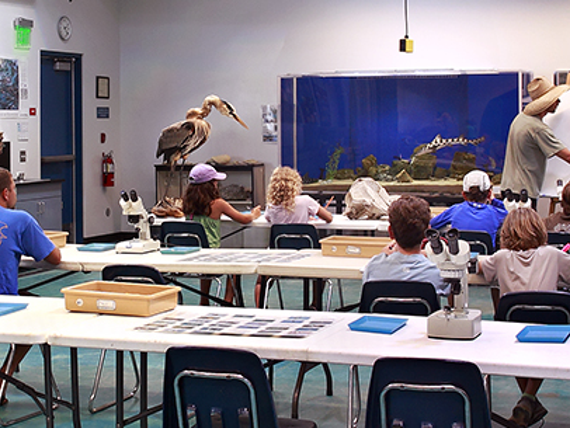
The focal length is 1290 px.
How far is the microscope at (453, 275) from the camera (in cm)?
384.4
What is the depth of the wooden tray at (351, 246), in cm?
634.4
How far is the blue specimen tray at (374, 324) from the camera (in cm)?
402.0
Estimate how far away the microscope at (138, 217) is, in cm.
669.1
